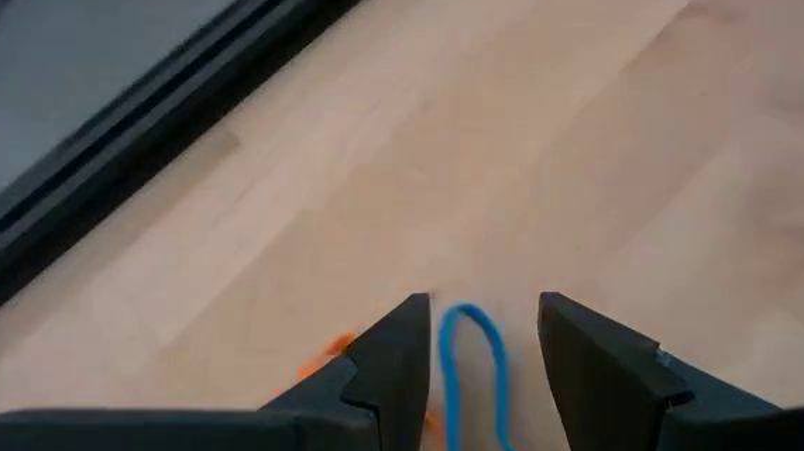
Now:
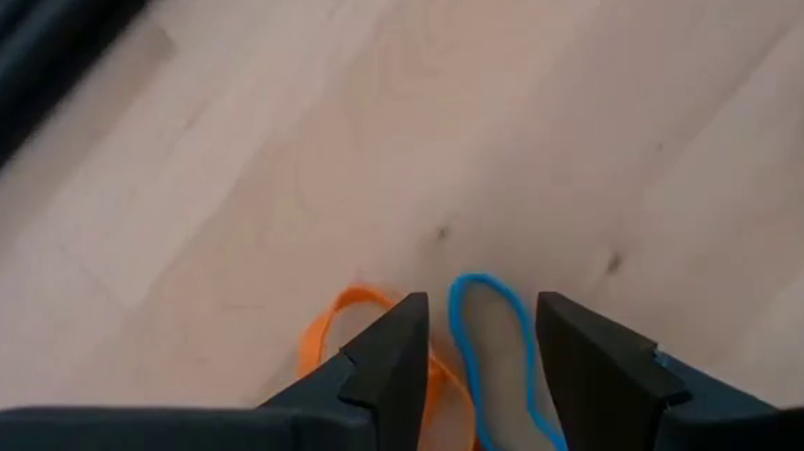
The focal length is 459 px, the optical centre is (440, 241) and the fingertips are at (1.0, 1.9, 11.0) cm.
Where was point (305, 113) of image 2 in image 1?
[334, 191]
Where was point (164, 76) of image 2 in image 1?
[226, 165]
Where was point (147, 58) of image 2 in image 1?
[214, 155]
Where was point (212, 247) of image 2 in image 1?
[242, 295]
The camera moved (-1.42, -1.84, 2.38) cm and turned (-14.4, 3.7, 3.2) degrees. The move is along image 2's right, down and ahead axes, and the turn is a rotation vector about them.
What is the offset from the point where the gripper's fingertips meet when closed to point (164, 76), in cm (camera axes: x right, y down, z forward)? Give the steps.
In image 1: (226, 165)
Lens distortion: small
Without the rotation = (226, 165) rotated by (14.4, -3.7, -3.2) degrees = (163, 48)
Shift in y = 48 - 76 = -28 px
Pixels from centre = 48 - 241 = -193 px
Depth = (focal length * move down - pixels from centre * move ahead) / shift = (459 * (-1.84) - (-193) * 2.38) / (-28) = (-844.56 - (-459.34)) / (-28) = -385.22 / (-28) = 13.8 cm
Right of the camera = (x - centre x) * depth / focal length = (164 - 440) * 13.8 / 459 = -8.3 cm
Down from the camera = (y - centre y) * depth / focal length = (76 - 241) * 13.8 / 459 = -5.0 cm
Offset = (right, down, depth) - fingertips = (-8.3, -5.0, 13.8) - (1.0, 1.9, 11.0) = (-9.3, -6.9, 2.8) cm
Between the fingers? no
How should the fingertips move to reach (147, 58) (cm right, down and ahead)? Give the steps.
In image 1: (214, 155)
Lens distortion: small, but the parallax is too slight for a reliable depth
Depth by eye ~ 14.6 cm
Right of the camera ~ -9.5 cm
Down from the camera ~ -5.9 cm
Offset = (right, down, depth) - fingertips = (-9.5, -5.9, 14.6) - (1.0, 1.9, 11.0) = (-10.5, -7.8, 3.6) cm
Between the fingers? no
